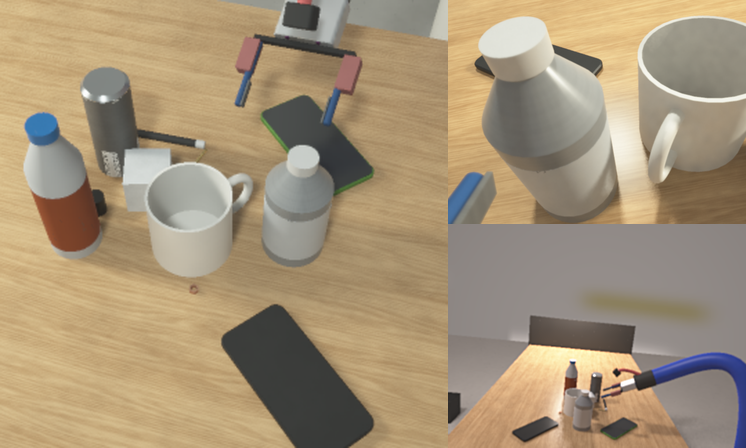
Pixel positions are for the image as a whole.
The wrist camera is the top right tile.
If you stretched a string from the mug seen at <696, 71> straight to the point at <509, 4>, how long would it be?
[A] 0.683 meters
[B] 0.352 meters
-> B
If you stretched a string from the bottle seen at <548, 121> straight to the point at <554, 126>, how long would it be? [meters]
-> 0.003 meters
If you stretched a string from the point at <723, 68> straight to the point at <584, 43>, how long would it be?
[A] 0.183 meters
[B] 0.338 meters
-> A
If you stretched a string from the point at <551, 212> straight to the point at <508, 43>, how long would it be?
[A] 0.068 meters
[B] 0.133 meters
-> B
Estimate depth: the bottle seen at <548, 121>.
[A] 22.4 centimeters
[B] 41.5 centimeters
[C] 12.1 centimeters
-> C
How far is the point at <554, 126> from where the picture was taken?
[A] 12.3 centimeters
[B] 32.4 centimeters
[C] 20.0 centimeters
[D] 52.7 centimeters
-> A
